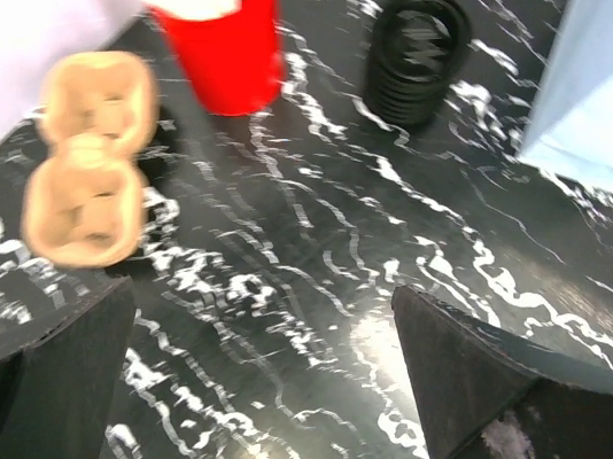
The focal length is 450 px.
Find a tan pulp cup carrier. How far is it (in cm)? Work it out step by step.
Pixel: (84, 212)
Edge pixels: (76, 266), (105, 52)
Span in the image = sqrt((105 - 76)^2 + (266 - 52)^2) = 216 px
Physical span: about 21.7 cm
Distance = focal length * physical span / span in the image = 450 * 21.7 / 216 = 45.2 cm
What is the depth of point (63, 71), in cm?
44.8
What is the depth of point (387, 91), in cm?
41.3
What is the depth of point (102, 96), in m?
0.482
